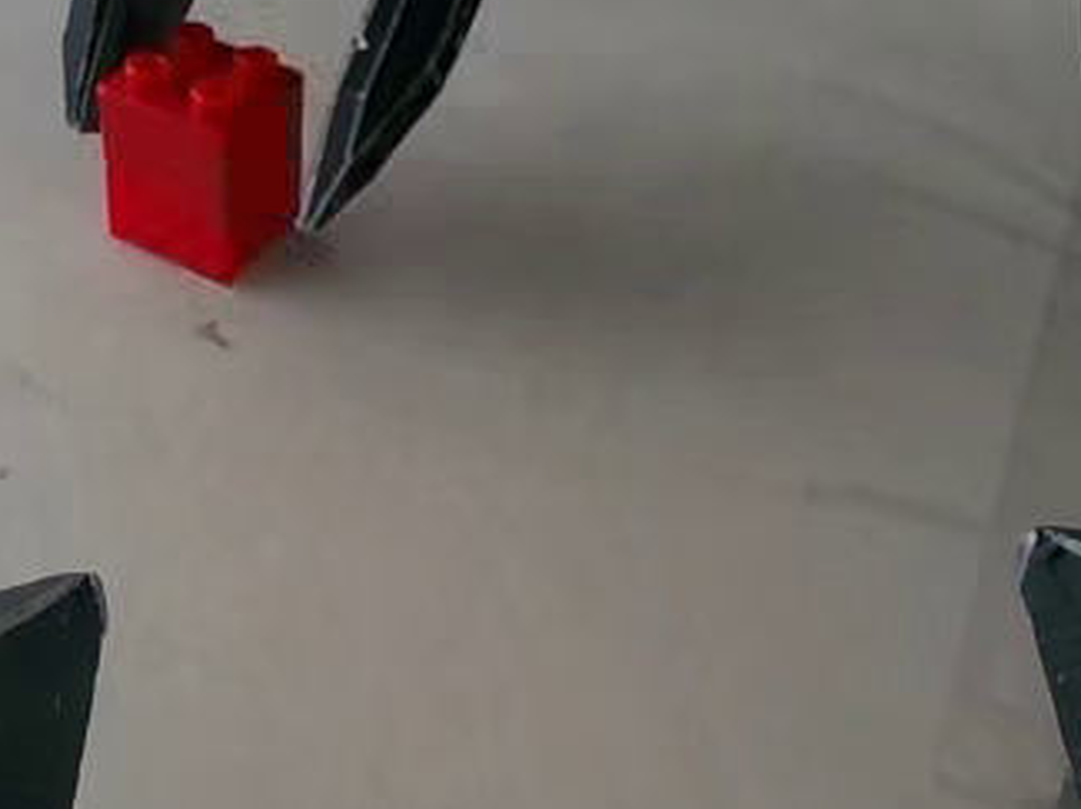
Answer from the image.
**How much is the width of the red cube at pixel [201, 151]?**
0.041 m.

